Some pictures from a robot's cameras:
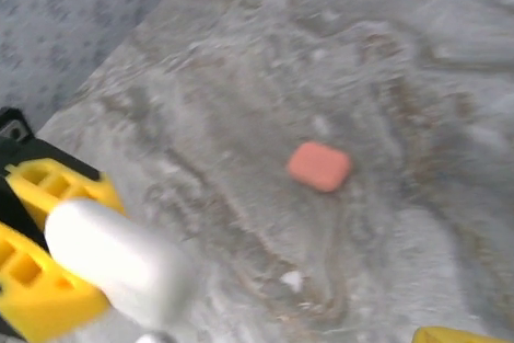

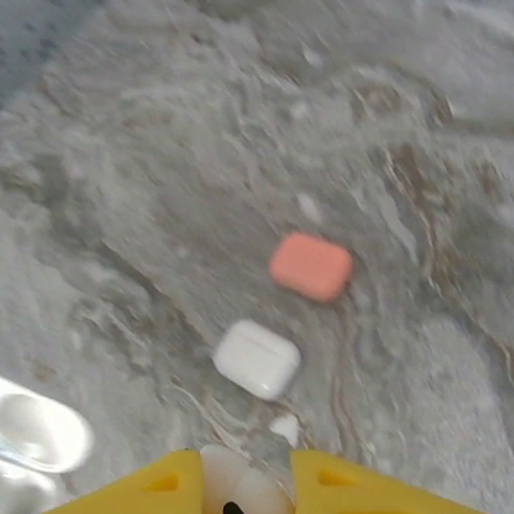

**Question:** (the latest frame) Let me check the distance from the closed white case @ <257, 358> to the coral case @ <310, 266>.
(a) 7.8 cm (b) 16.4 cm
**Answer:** a

